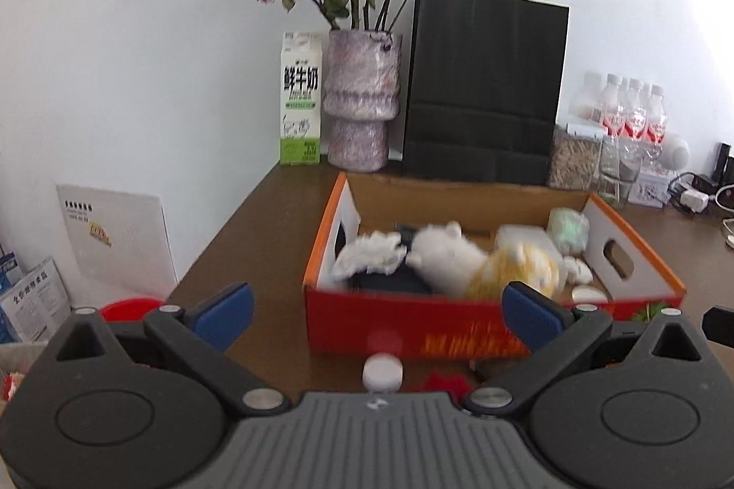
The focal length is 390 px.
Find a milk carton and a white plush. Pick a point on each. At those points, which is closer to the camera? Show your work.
Milk carton: at (302, 57), depth ≈ 63.5 cm
White plush: at (447, 260), depth ≈ 32.1 cm
Compare the depths: 32.1 < 63.5
Closer to the camera: white plush
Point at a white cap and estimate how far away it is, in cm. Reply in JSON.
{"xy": [382, 368], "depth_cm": 27.2}
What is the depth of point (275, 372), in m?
0.271
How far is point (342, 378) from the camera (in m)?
0.274
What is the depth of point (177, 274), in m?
0.956
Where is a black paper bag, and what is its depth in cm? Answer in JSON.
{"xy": [487, 64], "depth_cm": 60.8}
